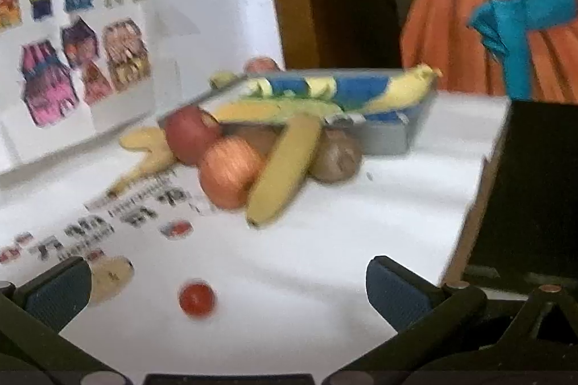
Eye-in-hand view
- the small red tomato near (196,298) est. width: 2.5 cm
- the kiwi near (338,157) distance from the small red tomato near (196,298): 20.1 cm
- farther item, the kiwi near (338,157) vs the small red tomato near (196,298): the kiwi
